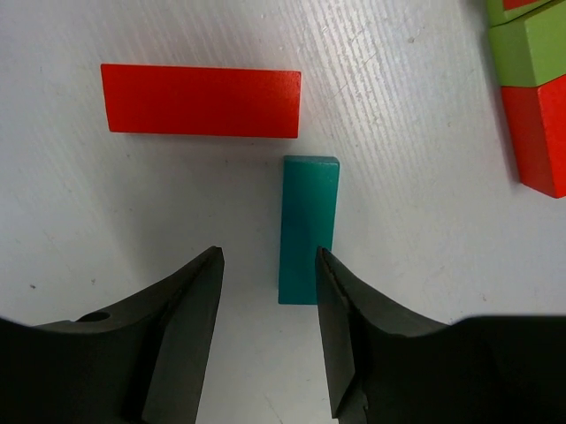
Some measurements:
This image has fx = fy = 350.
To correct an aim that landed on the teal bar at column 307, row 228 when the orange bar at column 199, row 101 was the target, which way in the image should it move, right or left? left
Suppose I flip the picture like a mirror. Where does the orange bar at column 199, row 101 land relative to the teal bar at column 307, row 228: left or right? right
